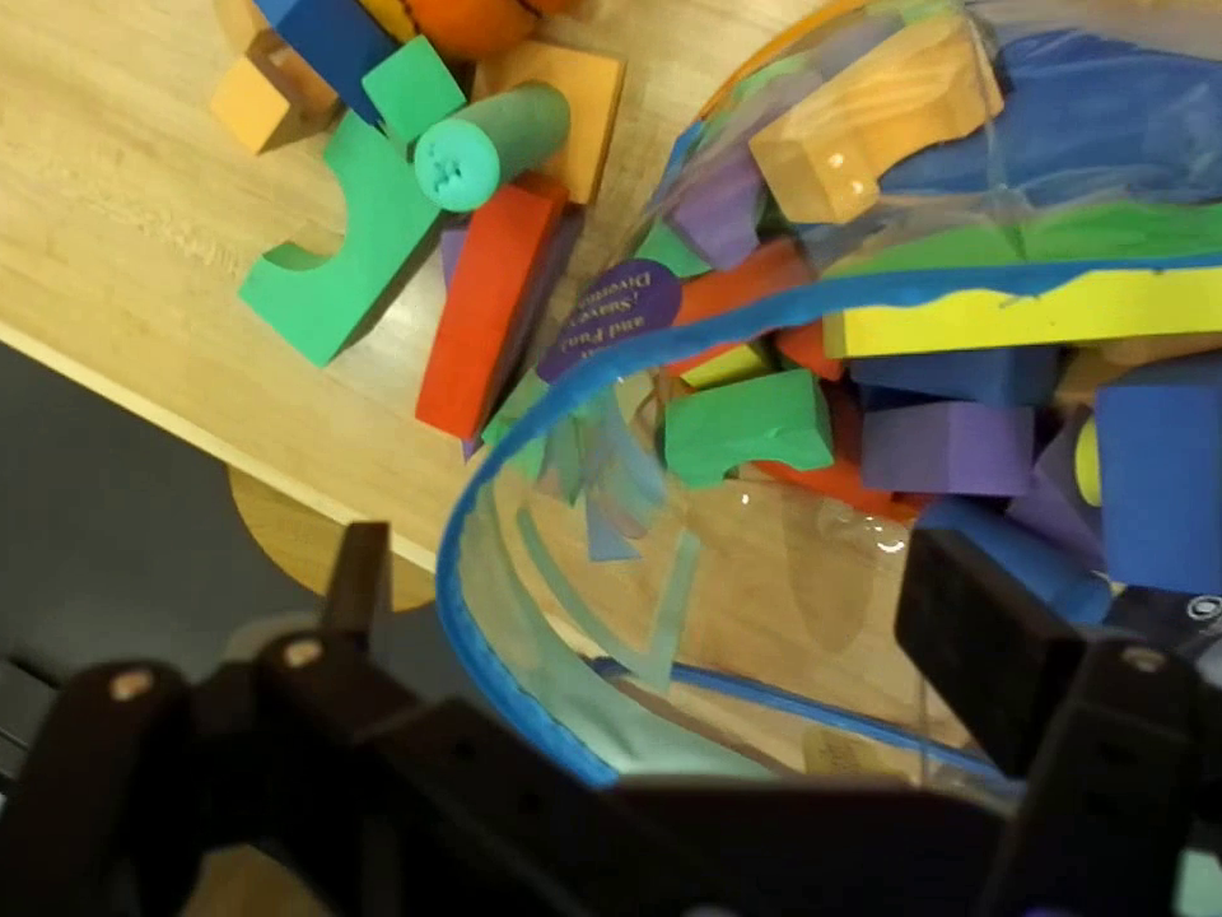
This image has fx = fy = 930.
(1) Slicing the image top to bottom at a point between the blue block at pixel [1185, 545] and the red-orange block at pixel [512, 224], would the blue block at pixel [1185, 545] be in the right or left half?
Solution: right
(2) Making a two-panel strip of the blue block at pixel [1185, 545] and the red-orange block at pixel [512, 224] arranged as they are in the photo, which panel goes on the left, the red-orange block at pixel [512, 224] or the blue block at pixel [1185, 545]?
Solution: the red-orange block
